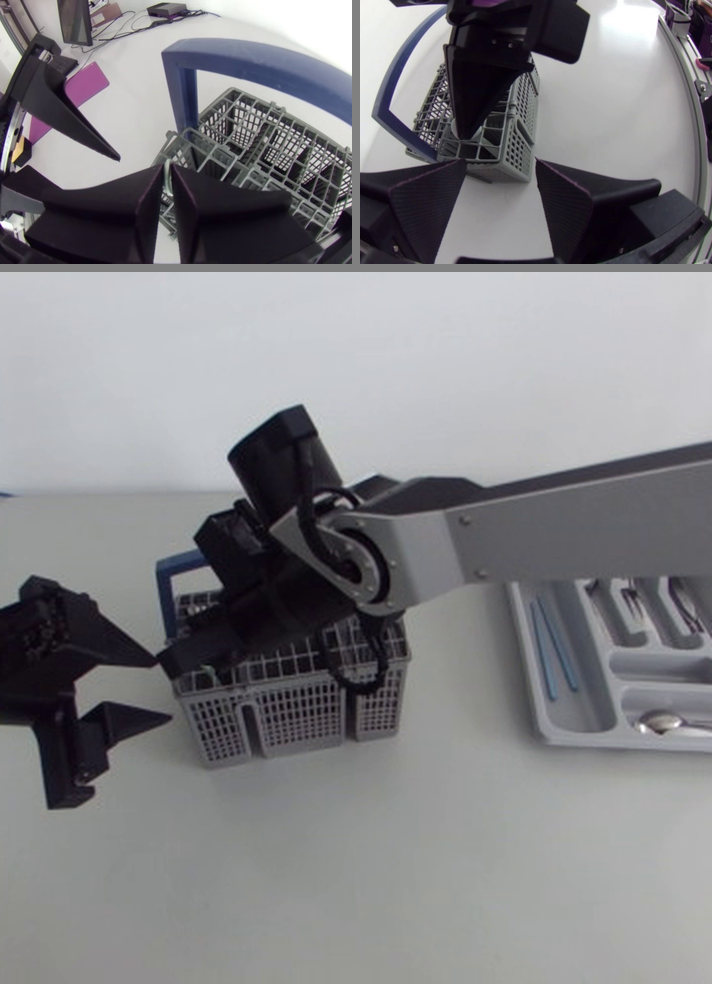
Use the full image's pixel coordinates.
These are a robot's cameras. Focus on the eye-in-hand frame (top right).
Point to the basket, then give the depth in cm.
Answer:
[515,139], 19.1 cm

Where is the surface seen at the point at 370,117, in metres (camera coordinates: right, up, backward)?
(-0.590, 0.039, -0.376)

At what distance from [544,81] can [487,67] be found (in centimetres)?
22.9

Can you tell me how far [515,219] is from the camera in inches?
8.77

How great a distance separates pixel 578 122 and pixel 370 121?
673 mm

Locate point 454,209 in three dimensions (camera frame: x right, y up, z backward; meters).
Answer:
(-0.136, -0.142, -0.245)

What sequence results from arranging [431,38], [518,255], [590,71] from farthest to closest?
[431,38]
[590,71]
[518,255]

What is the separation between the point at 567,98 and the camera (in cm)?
29.4

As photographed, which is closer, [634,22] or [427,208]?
[427,208]

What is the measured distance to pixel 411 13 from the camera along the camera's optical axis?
40.9 cm

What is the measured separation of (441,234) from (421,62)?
727 mm

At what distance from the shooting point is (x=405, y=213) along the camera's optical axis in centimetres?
3.7

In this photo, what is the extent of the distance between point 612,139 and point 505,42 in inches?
8.55

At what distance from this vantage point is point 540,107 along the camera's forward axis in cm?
30.0

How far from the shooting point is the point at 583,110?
0.278 m

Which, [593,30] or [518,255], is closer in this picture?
[518,255]

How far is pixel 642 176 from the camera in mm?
209

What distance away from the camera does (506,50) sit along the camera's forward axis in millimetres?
98
